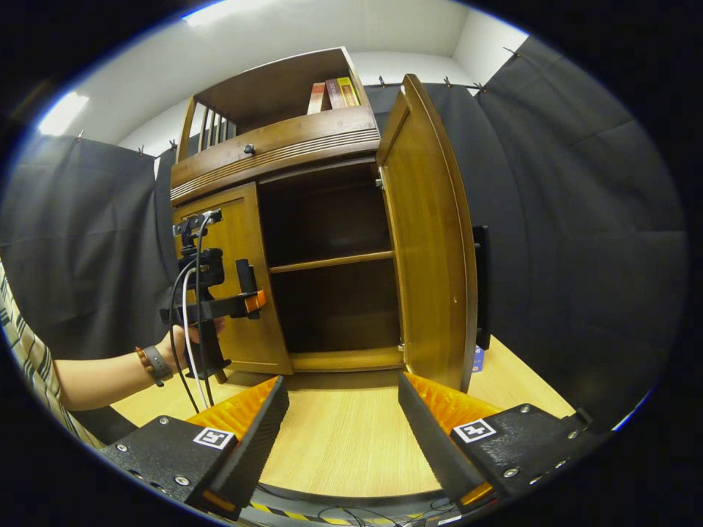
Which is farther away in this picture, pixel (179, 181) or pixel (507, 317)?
pixel (507, 317)
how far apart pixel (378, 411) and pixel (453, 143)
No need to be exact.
about 1195 mm
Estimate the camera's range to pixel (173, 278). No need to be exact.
about 1067 mm
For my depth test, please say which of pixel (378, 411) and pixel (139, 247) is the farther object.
pixel (139, 247)
